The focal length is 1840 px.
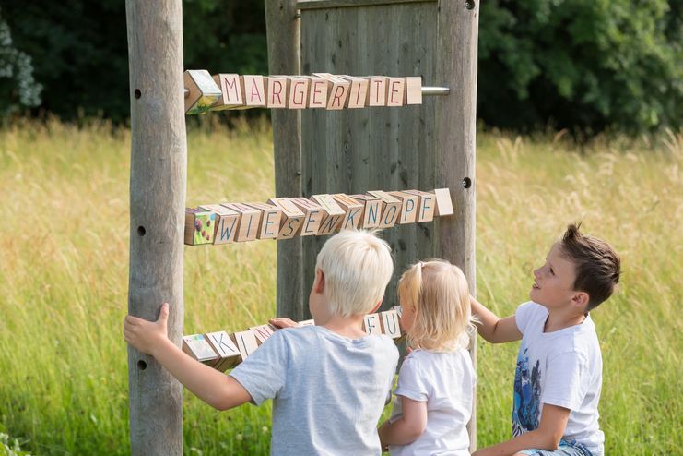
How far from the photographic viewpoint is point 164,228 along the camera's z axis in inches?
209

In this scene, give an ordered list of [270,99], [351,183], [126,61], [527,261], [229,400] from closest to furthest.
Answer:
[229,400] → [270,99] → [351,183] → [527,261] → [126,61]

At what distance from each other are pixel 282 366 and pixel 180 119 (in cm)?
81

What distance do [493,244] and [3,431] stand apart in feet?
15.7

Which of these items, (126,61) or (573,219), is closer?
(573,219)

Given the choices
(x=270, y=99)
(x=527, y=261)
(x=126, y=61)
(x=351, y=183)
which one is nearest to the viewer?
(x=270, y=99)

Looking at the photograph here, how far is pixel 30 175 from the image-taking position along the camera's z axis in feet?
55.0

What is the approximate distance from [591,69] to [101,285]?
22.7 metres

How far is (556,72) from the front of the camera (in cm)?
3067

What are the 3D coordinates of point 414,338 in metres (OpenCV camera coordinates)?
(0.22, 0.33, 5.59)

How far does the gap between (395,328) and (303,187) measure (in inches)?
121

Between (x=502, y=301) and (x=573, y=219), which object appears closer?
(x=502, y=301)

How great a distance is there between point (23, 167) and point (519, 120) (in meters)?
19.3

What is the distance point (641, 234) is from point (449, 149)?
4975mm

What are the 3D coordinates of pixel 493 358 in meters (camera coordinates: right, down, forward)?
(0.74, 0.63, 8.93)

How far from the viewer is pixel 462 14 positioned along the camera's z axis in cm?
689

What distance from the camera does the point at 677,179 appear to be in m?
12.2

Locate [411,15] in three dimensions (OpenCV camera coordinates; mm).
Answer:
(326, -988, 8547)

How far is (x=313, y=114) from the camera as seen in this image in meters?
9.42

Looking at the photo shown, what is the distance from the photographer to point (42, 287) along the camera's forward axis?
10367mm

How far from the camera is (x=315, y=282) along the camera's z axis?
5.23 meters

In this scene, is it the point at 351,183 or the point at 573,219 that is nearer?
the point at 351,183

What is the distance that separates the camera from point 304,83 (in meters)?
5.95
